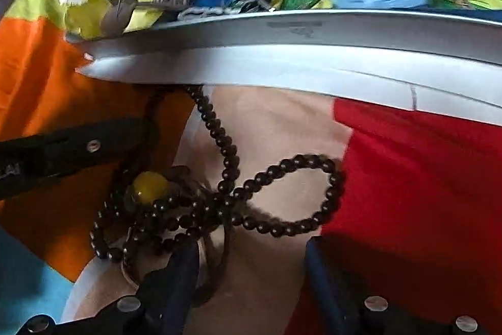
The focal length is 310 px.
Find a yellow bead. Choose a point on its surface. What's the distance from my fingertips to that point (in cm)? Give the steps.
Where the fingertips would meet: pixel (254, 251), depth ≈ 12.9 cm
Yellow bead: pixel (150, 186), depth ≈ 13.1 cm
Forward = object depth - fingertip depth = 13.1 - 12.9 = 0.2 cm
Right of the fingertips ≈ -4.5 cm
Down from the fingertips ≈ -2.7 cm
Straight-line distance = sqrt(forward^2 + right^2 + down^2) = sqrt(0.2^2 + (-4.5)^2 + (-2.7)^2) = 5.3 cm
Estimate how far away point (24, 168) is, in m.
0.083
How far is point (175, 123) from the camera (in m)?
0.164
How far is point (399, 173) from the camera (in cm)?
11.3
